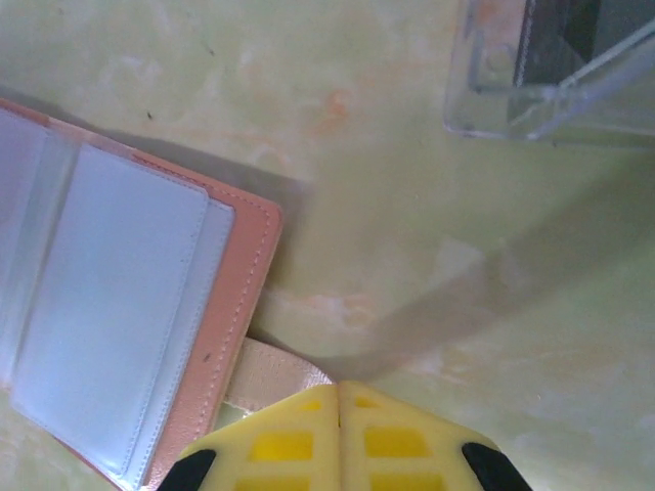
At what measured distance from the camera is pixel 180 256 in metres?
0.12

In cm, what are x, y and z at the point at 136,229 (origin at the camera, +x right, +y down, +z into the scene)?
(-6.2, -0.5, 12.7)

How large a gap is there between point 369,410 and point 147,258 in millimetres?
87

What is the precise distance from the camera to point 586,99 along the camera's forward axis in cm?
9.7

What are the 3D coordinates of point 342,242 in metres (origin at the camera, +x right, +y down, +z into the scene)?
(0.003, -0.001, 0.116)

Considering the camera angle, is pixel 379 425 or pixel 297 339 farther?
pixel 297 339

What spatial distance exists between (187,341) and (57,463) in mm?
82

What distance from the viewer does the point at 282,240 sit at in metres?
0.12

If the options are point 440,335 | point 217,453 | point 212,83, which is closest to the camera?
point 217,453

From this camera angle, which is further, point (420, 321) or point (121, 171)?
point (121, 171)

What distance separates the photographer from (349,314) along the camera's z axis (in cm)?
11.5

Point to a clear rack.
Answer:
(532, 102)

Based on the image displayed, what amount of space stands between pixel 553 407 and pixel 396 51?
103 millimetres

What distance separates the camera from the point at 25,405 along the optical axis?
14.0 centimetres

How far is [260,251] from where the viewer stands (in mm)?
120

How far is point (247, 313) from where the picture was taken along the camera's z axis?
0.12 meters

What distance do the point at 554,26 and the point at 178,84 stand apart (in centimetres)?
11.2

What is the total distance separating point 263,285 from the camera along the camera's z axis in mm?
123
